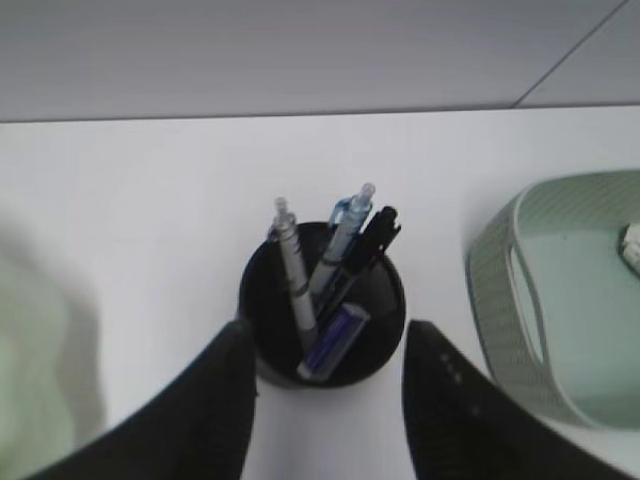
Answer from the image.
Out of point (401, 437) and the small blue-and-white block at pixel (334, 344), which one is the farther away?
Point (401, 437), by depth.

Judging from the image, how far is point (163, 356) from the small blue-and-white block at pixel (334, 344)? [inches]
About 5.1 in.

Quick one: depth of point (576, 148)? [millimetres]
Approximately 434 mm.

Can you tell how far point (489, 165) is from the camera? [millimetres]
412 mm or so.

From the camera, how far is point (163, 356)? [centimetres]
32.6 cm, roughly.

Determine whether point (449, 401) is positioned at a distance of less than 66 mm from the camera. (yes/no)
No.

